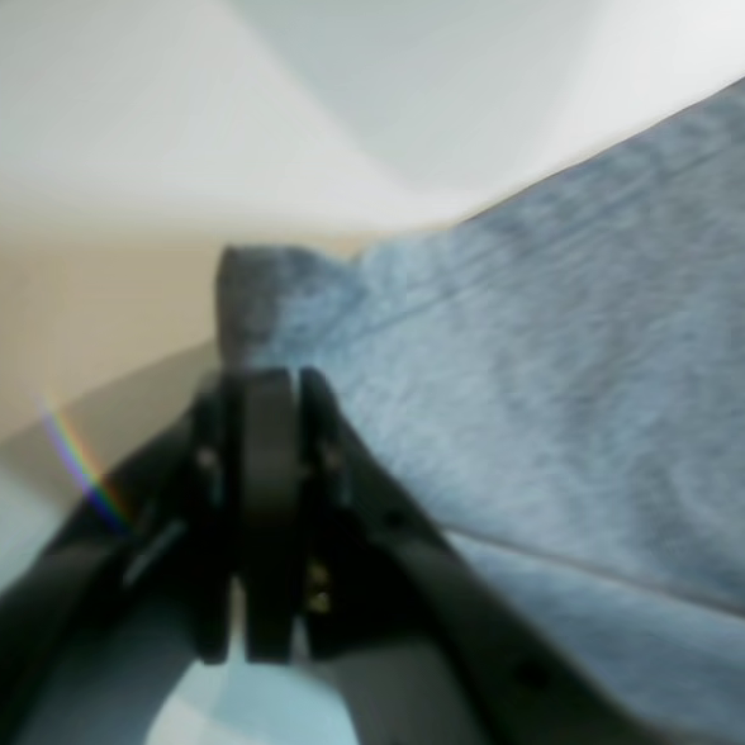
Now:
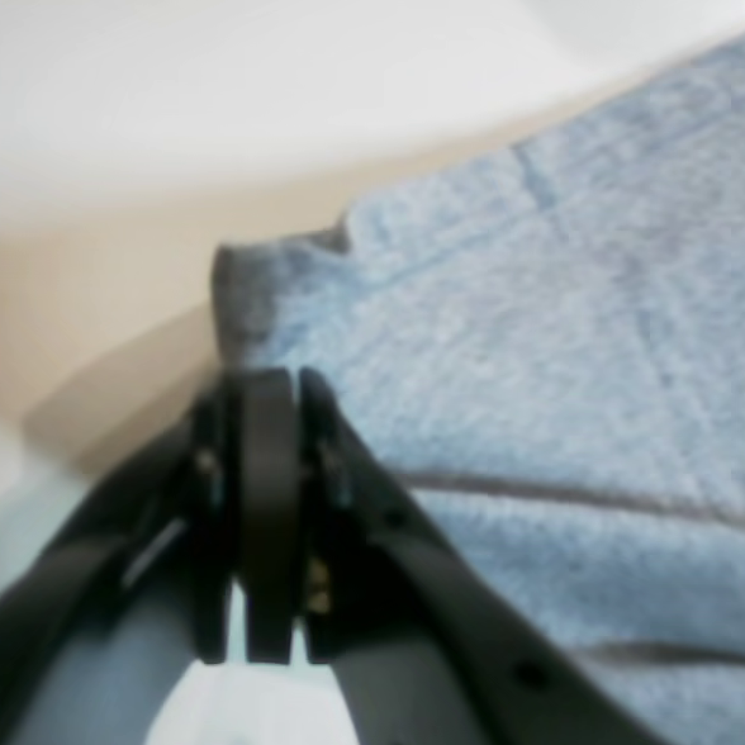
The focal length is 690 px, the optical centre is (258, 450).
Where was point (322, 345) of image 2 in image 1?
hidden
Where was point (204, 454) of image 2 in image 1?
on the gripper
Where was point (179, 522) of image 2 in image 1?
on the gripper
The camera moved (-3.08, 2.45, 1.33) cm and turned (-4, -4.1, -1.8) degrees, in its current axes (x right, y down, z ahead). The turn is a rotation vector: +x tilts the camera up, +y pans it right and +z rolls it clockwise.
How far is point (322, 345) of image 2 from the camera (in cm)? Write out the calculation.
Match in image 1: hidden, so can't triangulate
Depth by eye ≈ 18.7 cm
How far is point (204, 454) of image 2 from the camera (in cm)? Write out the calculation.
Match in image 1: it moves with the camera, so can't triangulate
Depth by eye ≈ 10.1 cm
